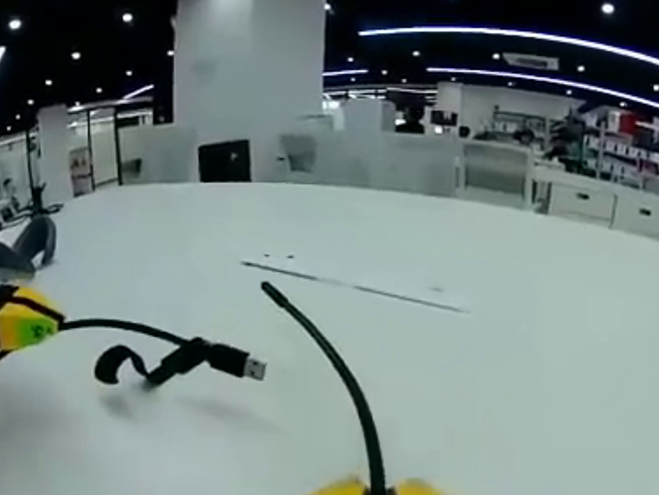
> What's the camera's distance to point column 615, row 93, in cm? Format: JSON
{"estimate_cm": 443.0}
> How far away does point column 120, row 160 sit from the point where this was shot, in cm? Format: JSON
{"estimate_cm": 577.6}
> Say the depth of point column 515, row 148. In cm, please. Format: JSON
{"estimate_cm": 183.9}
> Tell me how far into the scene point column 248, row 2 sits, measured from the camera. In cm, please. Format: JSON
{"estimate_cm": 246.7}
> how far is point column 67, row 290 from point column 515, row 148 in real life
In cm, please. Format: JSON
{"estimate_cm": 207.7}
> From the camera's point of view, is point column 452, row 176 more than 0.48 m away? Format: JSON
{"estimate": true}
